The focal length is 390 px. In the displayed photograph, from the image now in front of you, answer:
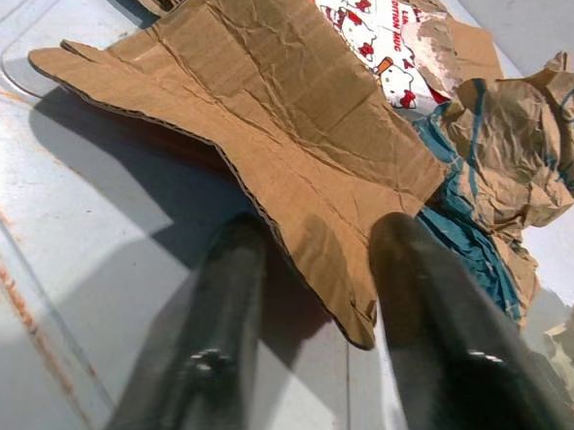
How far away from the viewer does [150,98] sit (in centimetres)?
8.9

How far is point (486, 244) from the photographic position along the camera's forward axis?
150 mm

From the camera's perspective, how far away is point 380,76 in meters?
0.191

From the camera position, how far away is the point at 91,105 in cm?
9.9

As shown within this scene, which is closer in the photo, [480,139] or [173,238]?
[173,238]

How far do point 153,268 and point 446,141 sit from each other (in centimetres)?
12.6

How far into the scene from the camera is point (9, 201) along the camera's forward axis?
0.253 feet

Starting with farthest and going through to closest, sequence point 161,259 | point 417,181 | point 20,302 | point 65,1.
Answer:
1. point 417,181
2. point 65,1
3. point 161,259
4. point 20,302

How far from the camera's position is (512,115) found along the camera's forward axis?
0.515 ft

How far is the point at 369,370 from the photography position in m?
0.112

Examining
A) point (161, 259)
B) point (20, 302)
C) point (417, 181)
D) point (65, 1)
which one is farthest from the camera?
point (417, 181)

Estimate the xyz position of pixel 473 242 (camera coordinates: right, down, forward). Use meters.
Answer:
(0.072, 0.010, 0.151)

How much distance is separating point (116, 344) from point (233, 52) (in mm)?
95

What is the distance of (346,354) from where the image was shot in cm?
10.9

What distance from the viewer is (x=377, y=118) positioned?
5.48 inches

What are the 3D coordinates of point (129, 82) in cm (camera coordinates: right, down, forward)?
(-3.8, -3.2, 9.4)

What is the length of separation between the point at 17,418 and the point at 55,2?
107 millimetres

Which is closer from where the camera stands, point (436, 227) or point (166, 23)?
point (166, 23)

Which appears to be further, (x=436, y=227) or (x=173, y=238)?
(x=436, y=227)

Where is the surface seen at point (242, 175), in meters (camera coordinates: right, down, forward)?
(-0.010, -0.008, 0.083)

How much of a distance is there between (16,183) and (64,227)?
0.013 m

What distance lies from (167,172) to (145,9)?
6.7cm

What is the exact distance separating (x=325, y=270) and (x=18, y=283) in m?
0.063
